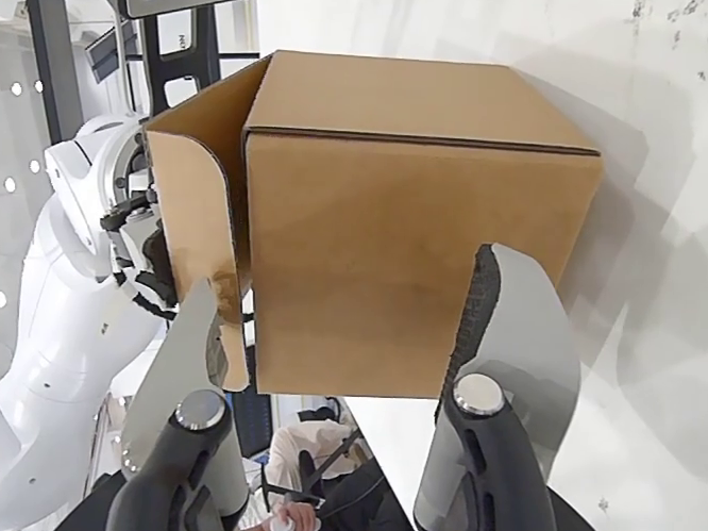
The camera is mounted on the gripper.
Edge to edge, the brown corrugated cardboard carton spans 10.3cm.
